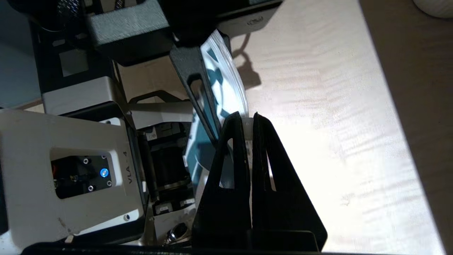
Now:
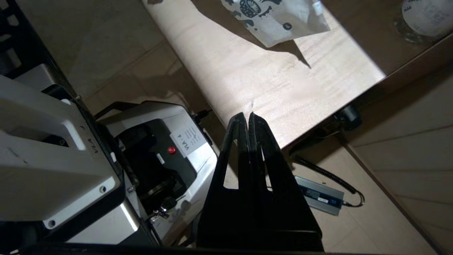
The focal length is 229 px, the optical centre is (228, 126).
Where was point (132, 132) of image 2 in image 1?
[167, 125]
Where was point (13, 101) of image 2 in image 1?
[73, 148]
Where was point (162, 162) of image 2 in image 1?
[186, 165]
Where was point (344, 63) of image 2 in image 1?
[404, 221]
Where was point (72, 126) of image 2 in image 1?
[116, 155]
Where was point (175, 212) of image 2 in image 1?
[183, 215]
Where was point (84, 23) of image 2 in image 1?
out of view
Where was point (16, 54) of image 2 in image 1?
[86, 56]
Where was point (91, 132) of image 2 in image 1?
[131, 157]
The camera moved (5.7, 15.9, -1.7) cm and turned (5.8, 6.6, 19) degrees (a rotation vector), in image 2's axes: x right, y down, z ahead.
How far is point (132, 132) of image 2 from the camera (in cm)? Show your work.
Same point in image 1: (167, 125)
Lens distortion: small
Corrected for the turn = (167, 125) rotated by (-5.8, -6.6, -19) degrees = (145, 174)
Shift in y = 174 - 132 = 42 px
Pixels from centre = 174 - 126 = 48 px
Depth = (focal length · move down - pixels from centre · move ahead) / shift = (229 · 15.9 - 48 · (-1.7)) / 42 = (3641.1 - (-81.6)) / 42 = 3722.7 / 42 = 88.6 cm
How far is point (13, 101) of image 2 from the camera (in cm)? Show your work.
Same point in image 1: (73, 148)
Lens distortion: small
Corrected for the turn = (73, 148) rotated by (-5.8, -6.6, -19) degrees = (49, 235)
Shift in y = 235 - 101 = 134 px
Pixels from centre = 235 - 126 = 109 px
Depth = (focal length · move down - pixels from centre · move ahead) / shift = (229 · 15.9 - 109 · (-1.7)) / 134 = (3641.1 - (-185.3)) / 134 = 3826.4 / 134 = 28.6 cm
